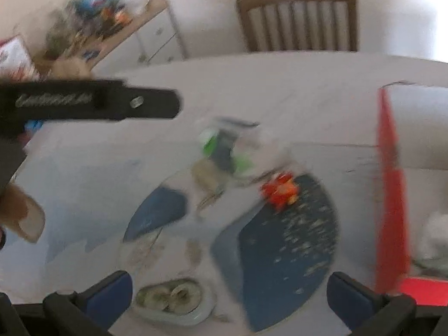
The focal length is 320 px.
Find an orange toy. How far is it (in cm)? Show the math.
Location: (280, 191)
Endpoints: (266, 200), (295, 183)
Apparent size = sqrt((295 - 266)^2 + (200 - 183)^2) = 34 px
Actual size: about 3.9 cm
Distance from the camera = focal length * actual size / apparent size = 320 * 3.9 / 34 = 36.7 cm
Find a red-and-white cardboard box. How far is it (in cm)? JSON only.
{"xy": [431, 129], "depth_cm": 29.1}
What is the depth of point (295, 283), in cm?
28.5
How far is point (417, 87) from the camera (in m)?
0.265
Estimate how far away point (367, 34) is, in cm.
108.8
